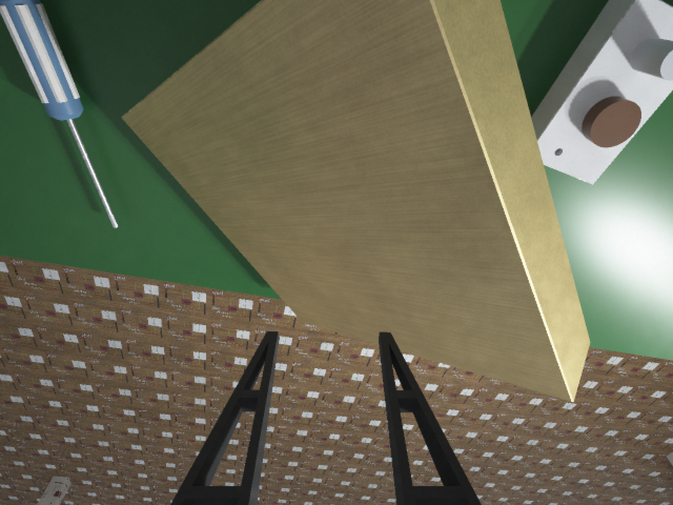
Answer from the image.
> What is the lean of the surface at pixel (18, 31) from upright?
83°
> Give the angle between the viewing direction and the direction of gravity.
36°
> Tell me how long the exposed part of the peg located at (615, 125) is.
9 mm
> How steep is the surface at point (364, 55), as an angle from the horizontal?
38°
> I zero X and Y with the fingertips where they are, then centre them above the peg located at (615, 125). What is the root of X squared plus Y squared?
156 mm
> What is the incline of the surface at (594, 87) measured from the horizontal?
0°
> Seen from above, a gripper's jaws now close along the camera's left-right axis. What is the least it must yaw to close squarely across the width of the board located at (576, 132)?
20°
